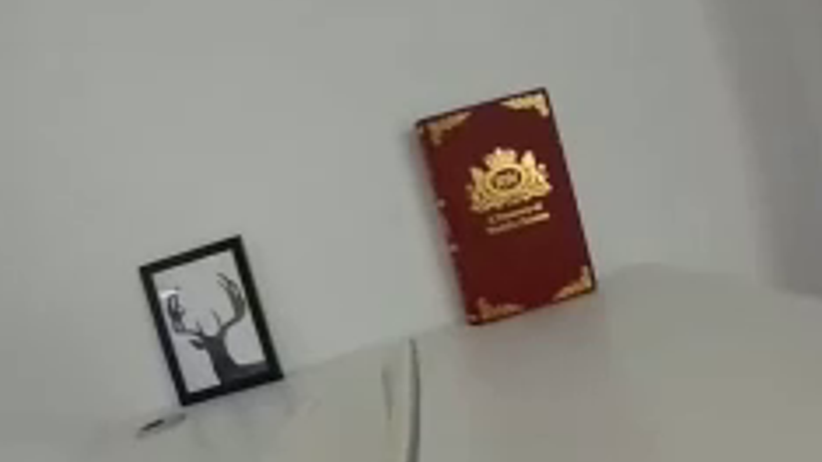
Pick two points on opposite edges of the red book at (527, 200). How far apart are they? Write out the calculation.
True size ≈ 16.7 cm
Edges: (446, 223), (572, 189)
Size in pixels = sqrt((572 - 446)^2 + (223 - 189)^2) = 131 px
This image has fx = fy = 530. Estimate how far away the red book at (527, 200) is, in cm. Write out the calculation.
Depth = focal length * true size / size in pixels = 530 * 16.7 / 131 = 67.6 cm
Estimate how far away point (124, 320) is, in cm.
69.3
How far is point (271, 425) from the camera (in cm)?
52.7
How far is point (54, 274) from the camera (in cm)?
68.3
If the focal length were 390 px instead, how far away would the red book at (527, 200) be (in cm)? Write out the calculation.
Depth = focal length * true size / size in pixels = 390 * 16.7 / 131 = 49.7 cm
